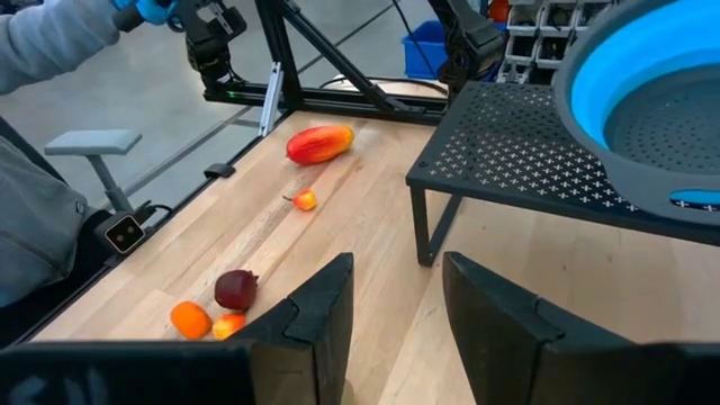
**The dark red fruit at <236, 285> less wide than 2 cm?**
no

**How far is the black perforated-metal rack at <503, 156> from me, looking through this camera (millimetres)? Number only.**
376

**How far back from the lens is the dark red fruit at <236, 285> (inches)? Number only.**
17

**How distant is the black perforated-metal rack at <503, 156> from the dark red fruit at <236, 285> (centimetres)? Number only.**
33

